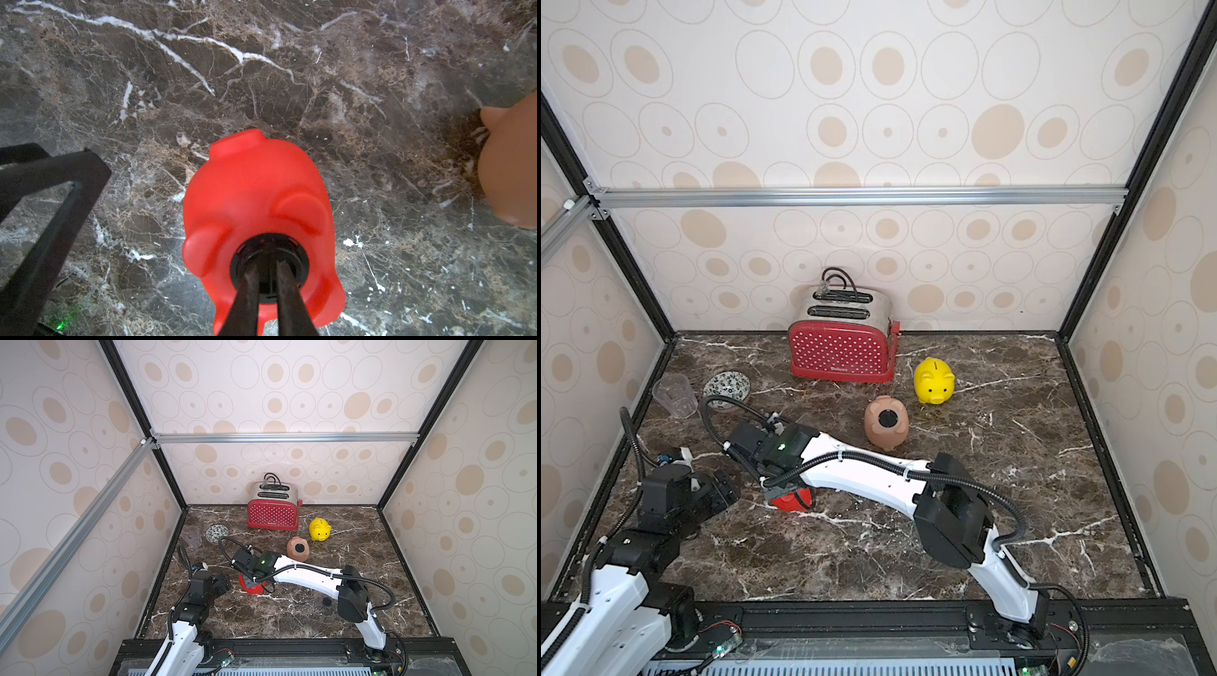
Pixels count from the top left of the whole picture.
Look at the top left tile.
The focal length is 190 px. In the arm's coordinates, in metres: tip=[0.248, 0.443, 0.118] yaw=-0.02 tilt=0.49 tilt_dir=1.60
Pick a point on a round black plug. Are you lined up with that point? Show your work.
Round black plug: at (299, 259)
Spot straight below the gripper: (268, 274)
Error right in the image ≈ 0.017 m
Error up in the image ≈ 0.004 m
Image right, in the arm's axes = (cos(yaw), sin(yaw)) = (cos(-0.02), sin(-0.02)) = (1.000, -0.020)
Image up, in the arm's axes = (-sin(yaw), cos(yaw)) = (0.020, 1.000)
Move = error right × image right + error up × image up = 0.017 × (1.000, -0.020) + 0.004 × (0.020, 1.000) = (0.017, 0.004) m
New position = tip + move = (0.248, 0.443) + (0.017, 0.004) = (0.265, 0.447) m
Length of the move = √(0.017² + 0.004²) = 0.017 m
Lined up (within 0.02 m)? 0.017 < 0.02, so yes
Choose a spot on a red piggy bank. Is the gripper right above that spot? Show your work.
Red piggy bank: at (255, 186)
Spot straight below the gripper: (268, 274)
Error right in the image ≈ -0.007 m
Error up in the image ≈ 0.041 m
Image right, in the arm's axes = (cos(yaw), sin(yaw)) = (cos(-0.02), sin(-0.02)) = (1.000, -0.020)
Image up, in the arm's axes = (-sin(yaw), cos(yaw)) = (0.020, 1.000)
Move = error right × image right + error up × image up = -0.007 × (1.000, -0.020) + 0.041 × (0.020, 1.000) = (-0.006, 0.041) m
New position = tip + move = (0.248, 0.443) + (-0.006, 0.041) = (0.242, 0.484) m
Length of the move = √((-0.006)² + 0.041²) = 0.041 m
Lined up (within 0.02 m)? 0.041 ≥ 0.02, so no
